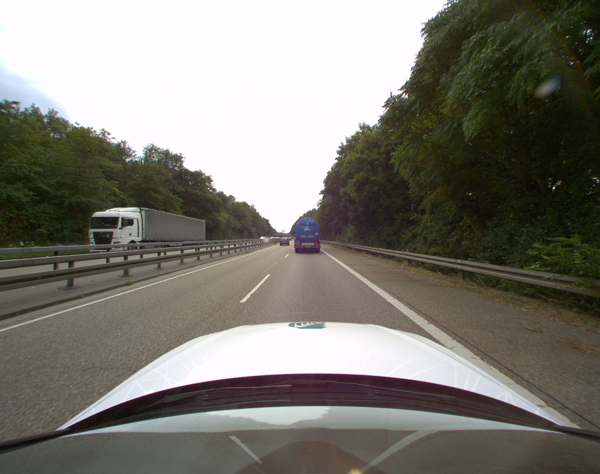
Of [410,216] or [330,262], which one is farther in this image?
[410,216]

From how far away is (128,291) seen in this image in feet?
22.3

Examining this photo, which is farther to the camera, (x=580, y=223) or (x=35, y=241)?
(x=35, y=241)

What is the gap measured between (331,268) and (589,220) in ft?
27.0

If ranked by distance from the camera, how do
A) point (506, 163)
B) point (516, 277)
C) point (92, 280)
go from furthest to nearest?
point (506, 163) → point (92, 280) → point (516, 277)

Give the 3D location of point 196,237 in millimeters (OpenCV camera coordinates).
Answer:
(-14208, 54, 31538)

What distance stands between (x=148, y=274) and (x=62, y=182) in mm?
21789

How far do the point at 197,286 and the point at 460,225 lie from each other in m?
13.1

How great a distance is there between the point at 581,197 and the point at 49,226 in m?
35.7

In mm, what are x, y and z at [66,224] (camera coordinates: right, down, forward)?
(-23339, -1204, 23119)

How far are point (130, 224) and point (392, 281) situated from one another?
21.3 meters

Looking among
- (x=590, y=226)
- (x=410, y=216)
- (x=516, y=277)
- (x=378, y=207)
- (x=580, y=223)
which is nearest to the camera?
(x=516, y=277)

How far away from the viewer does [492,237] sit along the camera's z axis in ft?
29.2

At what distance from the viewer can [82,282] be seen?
7.51 m

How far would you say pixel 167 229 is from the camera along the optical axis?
2465cm

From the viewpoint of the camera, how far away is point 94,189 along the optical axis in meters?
24.8

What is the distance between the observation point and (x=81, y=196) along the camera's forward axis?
2400 cm

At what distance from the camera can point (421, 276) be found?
8.43 m

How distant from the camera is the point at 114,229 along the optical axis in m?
19.3

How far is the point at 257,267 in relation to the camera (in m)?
11.6

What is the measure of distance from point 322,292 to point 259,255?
14.0 metres

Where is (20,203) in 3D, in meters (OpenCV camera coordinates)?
(-23.51, -2.78, 19.56)
